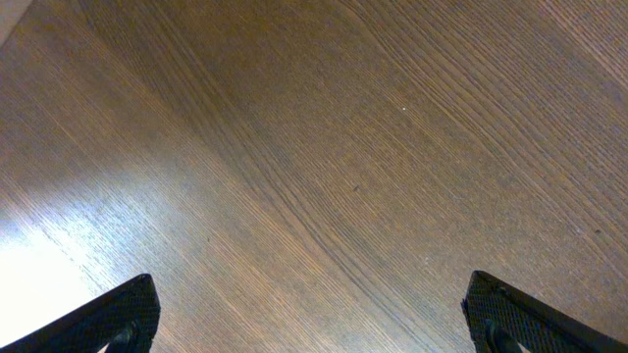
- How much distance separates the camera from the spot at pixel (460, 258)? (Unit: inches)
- Somewhere near 11.0 in.
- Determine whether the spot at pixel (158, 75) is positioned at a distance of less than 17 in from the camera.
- yes
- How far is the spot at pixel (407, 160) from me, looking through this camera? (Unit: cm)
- 27.9 cm.
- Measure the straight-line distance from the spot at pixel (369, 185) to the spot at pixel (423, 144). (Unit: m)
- It comes to 0.059 m.
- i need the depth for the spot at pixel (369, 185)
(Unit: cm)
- Estimated at 28.6 cm.
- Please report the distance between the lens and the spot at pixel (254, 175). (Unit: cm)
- Close to 30.1 cm.
